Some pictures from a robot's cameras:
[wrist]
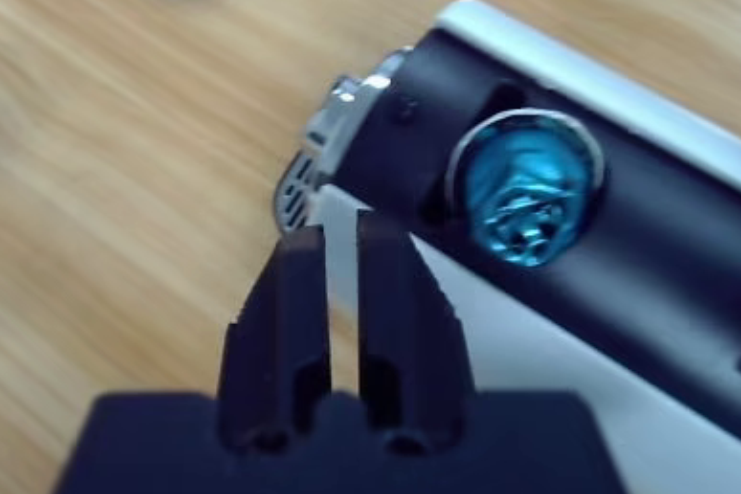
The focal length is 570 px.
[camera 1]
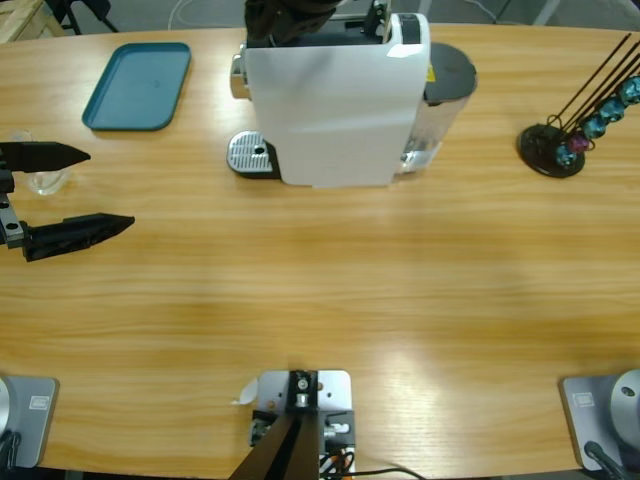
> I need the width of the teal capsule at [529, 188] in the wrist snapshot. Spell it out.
thirty-five millimetres
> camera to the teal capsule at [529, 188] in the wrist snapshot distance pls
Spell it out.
one hundred twenty-eight millimetres
